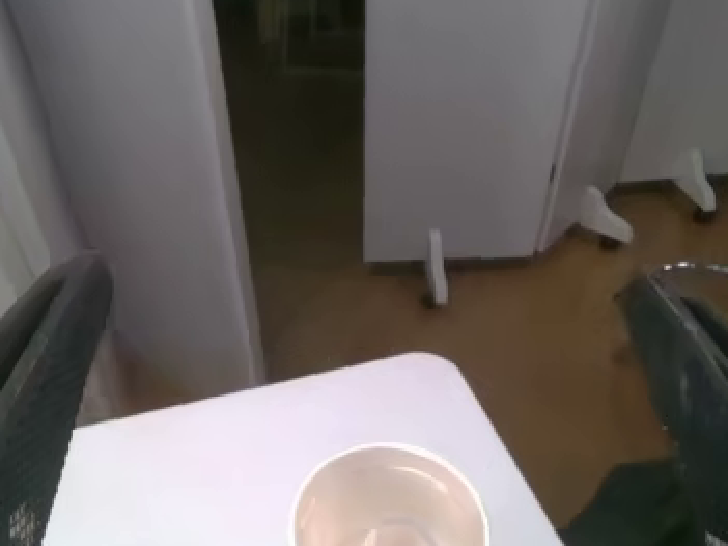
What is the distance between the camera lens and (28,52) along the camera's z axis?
89.8cm

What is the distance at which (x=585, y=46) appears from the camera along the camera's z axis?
1254 millimetres

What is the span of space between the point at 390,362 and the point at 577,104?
1044 millimetres

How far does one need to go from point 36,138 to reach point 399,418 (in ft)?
2.266

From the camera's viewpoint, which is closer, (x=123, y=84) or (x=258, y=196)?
(x=123, y=84)

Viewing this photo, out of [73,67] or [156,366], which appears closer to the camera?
[73,67]

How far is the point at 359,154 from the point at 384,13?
80.5 centimetres

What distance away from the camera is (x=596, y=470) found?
1.191 meters

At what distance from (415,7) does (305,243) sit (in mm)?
663

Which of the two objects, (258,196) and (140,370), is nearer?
(140,370)

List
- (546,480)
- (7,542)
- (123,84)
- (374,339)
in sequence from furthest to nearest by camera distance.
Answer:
1. (374,339)
2. (546,480)
3. (123,84)
4. (7,542)

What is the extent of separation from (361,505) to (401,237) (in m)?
1.267

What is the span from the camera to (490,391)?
1.325m

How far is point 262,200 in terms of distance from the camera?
6.026ft

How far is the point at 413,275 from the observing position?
62.44 inches

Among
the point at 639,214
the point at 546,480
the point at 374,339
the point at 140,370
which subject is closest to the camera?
the point at 546,480

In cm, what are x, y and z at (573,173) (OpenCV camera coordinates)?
(44.7, -21.2, 150.3)

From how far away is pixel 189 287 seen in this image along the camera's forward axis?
43.02 inches

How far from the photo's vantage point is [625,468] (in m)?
1.071

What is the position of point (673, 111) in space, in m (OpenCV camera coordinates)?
(0.742, -0.388, 1.708)

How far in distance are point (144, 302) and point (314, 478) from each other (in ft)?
3.160

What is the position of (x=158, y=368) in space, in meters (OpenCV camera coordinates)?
(-0.401, 0.186, 1.277)

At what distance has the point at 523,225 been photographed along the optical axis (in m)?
1.511
